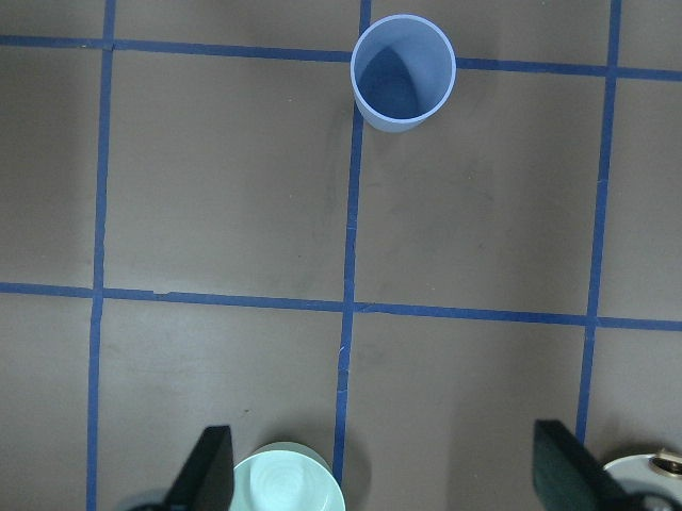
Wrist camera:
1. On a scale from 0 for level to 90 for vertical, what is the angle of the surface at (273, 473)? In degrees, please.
3 degrees
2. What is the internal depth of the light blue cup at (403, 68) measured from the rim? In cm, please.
10 cm
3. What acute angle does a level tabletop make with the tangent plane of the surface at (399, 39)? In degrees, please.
84 degrees
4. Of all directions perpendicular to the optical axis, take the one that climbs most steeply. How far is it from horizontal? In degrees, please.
4 degrees
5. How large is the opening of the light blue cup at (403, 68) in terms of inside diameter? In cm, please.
7 cm
